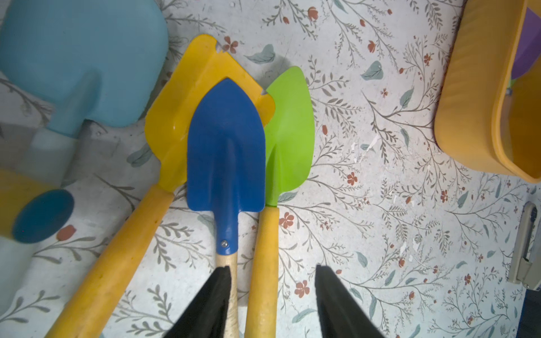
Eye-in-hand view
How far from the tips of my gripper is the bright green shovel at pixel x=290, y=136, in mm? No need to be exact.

It measures 105 millimetres.

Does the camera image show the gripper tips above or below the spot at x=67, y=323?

The gripper tips appear above the spot at x=67, y=323 in the camera image.

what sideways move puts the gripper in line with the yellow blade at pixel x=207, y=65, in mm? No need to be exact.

Around 41 millimetres left.

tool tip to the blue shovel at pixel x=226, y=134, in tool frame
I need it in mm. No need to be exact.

Move the gripper 31 millimetres left, 47 millimetres up and 69 millimetres forward.

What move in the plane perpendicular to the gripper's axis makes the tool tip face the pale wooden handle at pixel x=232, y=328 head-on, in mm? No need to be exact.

Shift it 34 millimetres left and 107 millimetres down.

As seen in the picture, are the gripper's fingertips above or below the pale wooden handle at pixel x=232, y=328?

The gripper's fingertips appear above the pale wooden handle at pixel x=232, y=328 in the picture.

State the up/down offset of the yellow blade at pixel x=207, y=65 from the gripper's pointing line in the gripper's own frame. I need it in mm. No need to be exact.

I'd say 89 millimetres up.

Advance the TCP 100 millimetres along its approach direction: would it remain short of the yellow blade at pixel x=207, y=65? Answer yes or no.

No.

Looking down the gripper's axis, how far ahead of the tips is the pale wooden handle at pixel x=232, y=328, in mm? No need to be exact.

29 millimetres along the approach axis.

